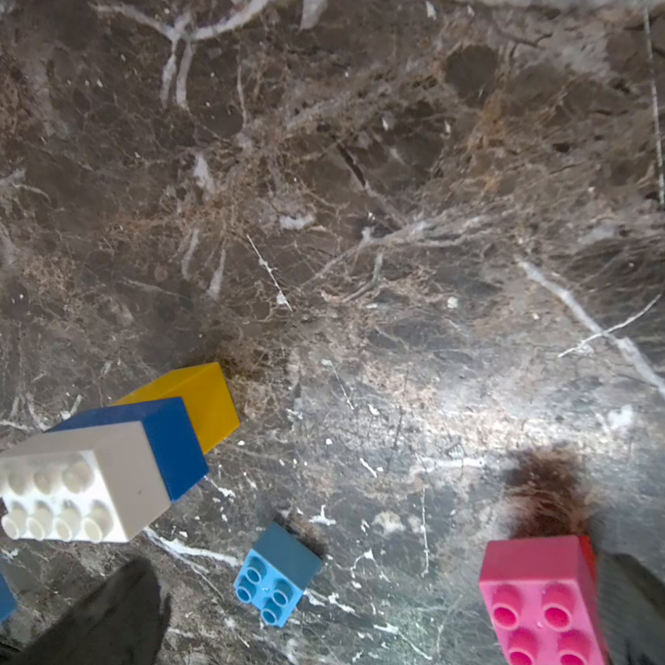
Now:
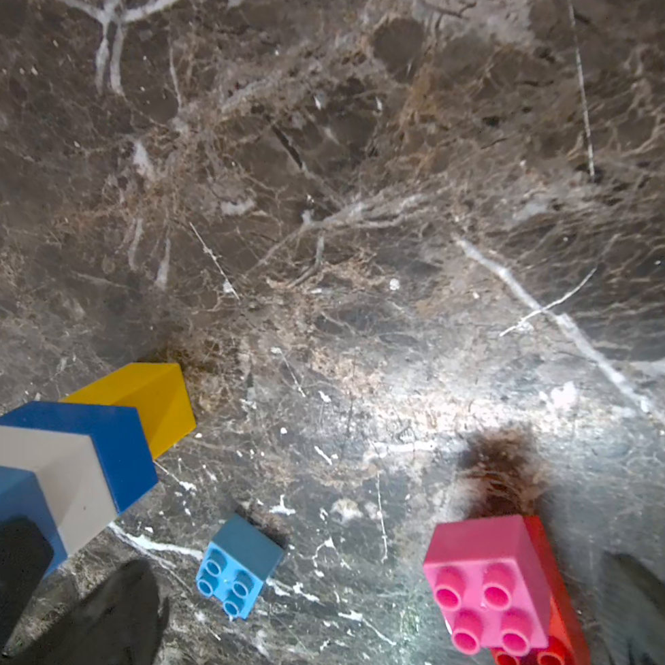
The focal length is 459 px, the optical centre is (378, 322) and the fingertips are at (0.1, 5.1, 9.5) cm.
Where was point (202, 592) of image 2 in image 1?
[238, 599]
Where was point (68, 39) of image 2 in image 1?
[136, 54]
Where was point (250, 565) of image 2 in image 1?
[290, 574]
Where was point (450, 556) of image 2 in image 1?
[507, 574]
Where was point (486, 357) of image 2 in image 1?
[542, 377]
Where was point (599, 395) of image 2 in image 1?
[657, 419]
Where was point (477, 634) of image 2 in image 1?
[533, 654]
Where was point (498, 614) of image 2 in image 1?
[555, 634]
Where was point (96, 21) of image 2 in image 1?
[165, 38]
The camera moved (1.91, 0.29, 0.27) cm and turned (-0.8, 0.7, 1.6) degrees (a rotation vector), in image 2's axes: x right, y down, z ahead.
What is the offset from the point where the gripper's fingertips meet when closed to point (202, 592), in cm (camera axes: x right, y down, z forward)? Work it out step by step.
In image 1: (238, 599)
Lens distortion: small
Corrected for the turn = (238, 599) rotated by (0.8, -0.7, -1.6) degrees = (241, 595)
Shift in x = 241 - 202 = 39 px
Pixels from centre = 241 - 378 = -137 px
Depth = (focal length × move right - pixels from centre × move ahead) / shift = (459 × 1.91 - (-137) × 0.27) / 39 = (876.69 - (-36.99)) / 39 = 913.68 / 39 = 23.4 cm
Right of the camera ≈ -9.0 cm
Down from the camera ≈ 12.9 cm
From the fingertips = (right, down, depth) - fingertips = (-9.0, 12.9, 23.4) - (0.1, 5.1, 9.5) = (-9.1, 7.8, 13.9) cm
Between the fingers? no
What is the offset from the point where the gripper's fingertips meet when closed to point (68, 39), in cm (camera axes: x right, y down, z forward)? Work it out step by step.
In image 1: (136, 54)
Lens distortion: small
Corrected for the turn = (136, 54) rotated by (0.8, -0.7, -1.6) degrees = (119, 51)
Shift in x = 119 - 68 = 51 px
Pixels from centre = 119 - 378 = -259 px
Depth = (focal length × move right - pixels from centre × move ahead) / shift = (459 × 1.91 - (-259) × 0.27) / 51 = (876.69 - (-69.93)) / 51 = 946.62 / 51 = 18.6 cm
Right of the camera ≈ -12.6 cm
Down from the camera ≈ -10.7 cm
From the fingertips = (right, down, depth) - fingertips = (-12.6, -10.7, 18.6) - (0.1, 5.1, 9.5) = (-12.7, -15.8, 9.1) cm
Between the fingers? no
